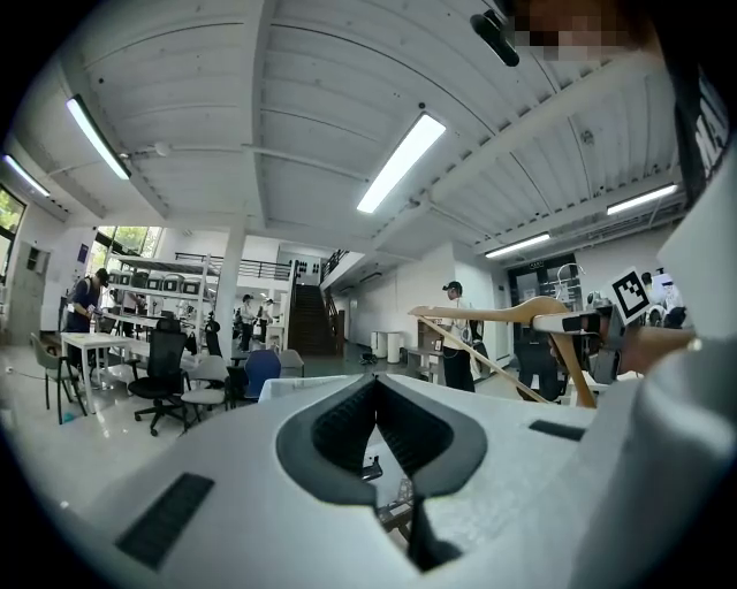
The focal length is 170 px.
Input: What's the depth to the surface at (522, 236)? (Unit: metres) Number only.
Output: 2.467
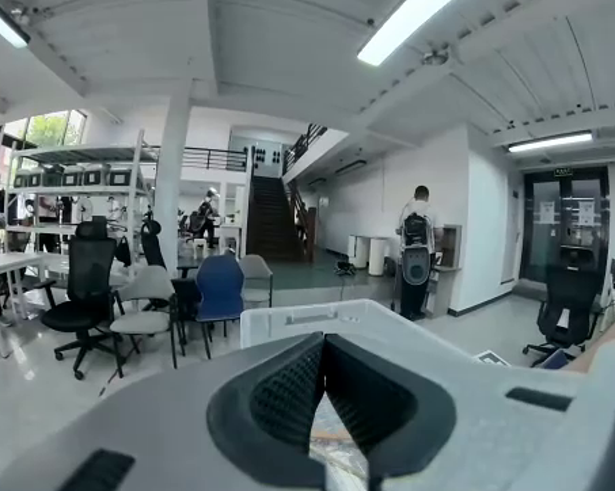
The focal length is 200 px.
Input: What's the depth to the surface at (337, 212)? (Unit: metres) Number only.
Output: 5.652
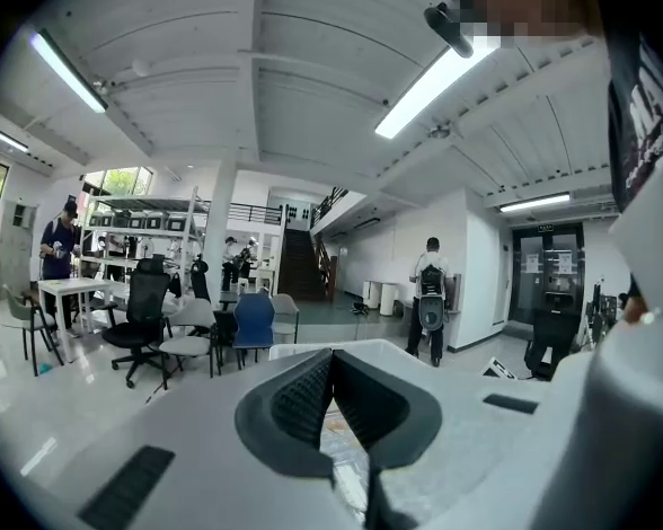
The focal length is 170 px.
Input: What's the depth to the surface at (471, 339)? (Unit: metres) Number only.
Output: 2.454
